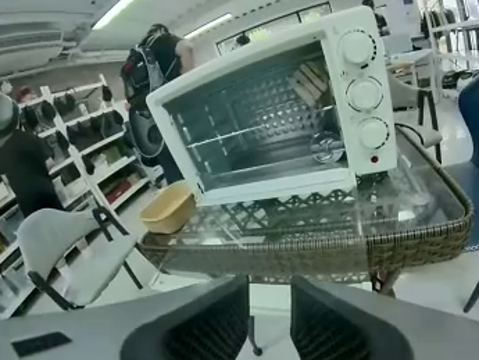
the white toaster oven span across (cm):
26.1
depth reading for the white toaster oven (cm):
57.2
